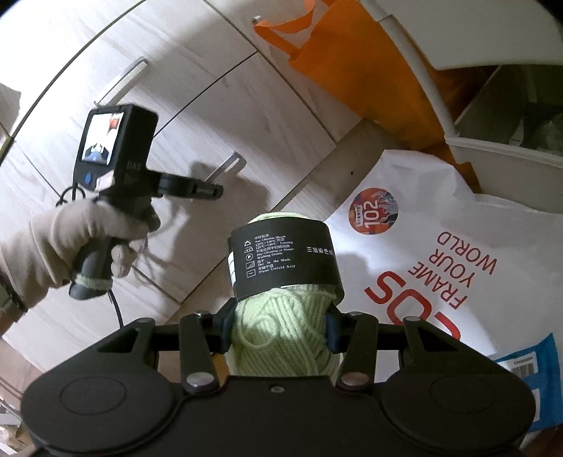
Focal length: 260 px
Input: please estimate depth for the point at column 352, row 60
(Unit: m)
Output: Approximately 0.310 m
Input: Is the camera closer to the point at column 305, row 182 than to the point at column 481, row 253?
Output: No
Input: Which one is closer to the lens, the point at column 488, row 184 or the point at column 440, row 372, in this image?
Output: The point at column 440, row 372
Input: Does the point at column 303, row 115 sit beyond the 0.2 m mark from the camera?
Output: Yes
